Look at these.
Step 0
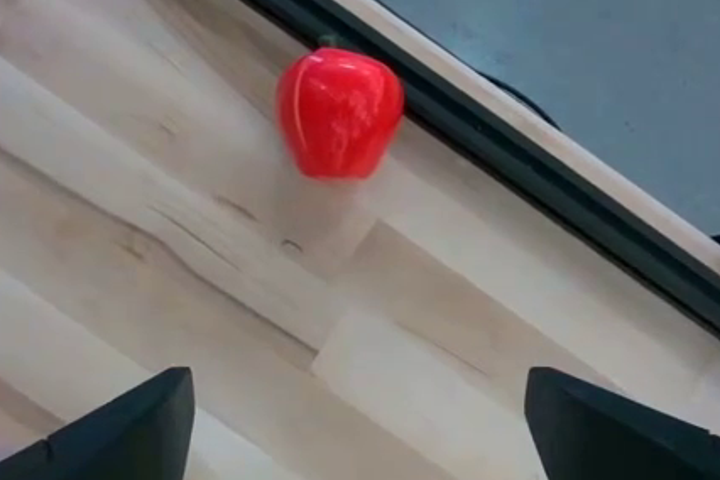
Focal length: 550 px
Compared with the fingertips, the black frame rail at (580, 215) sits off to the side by 119 millimetres right.
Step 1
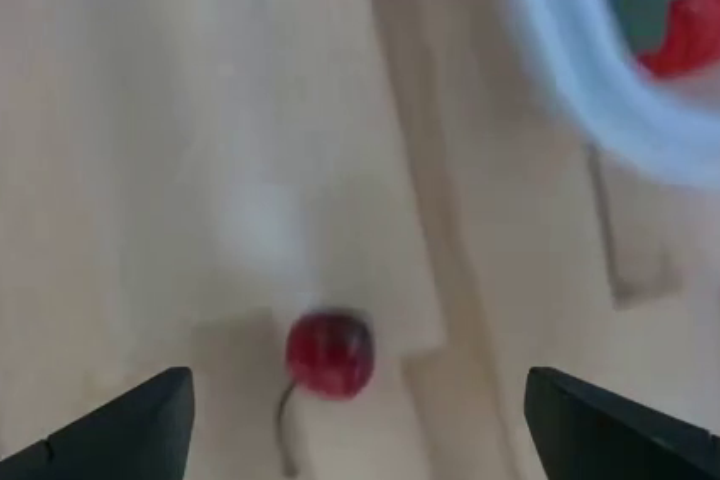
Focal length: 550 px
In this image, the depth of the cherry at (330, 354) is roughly 133 millimetres.
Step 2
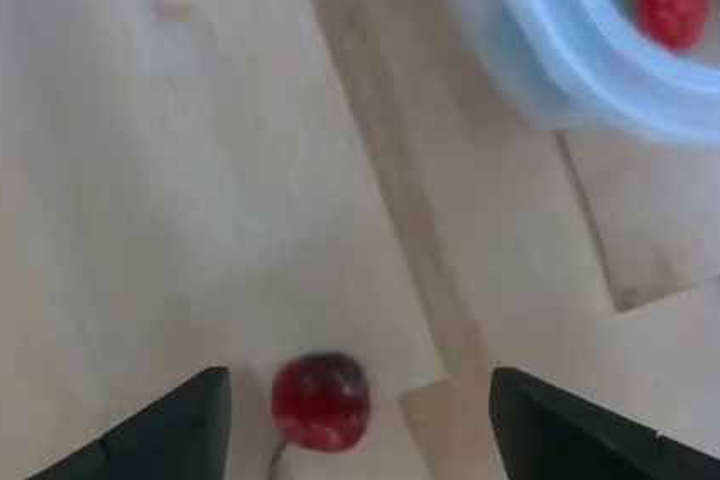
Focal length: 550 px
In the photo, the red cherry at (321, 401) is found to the left of the gripper.
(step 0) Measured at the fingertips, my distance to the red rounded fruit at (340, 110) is 166 millimetres.
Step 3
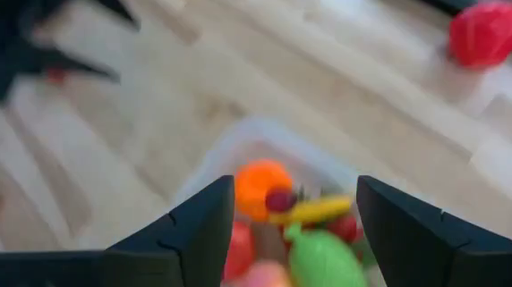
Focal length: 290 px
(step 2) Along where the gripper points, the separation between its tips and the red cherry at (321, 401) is 12 millimetres.
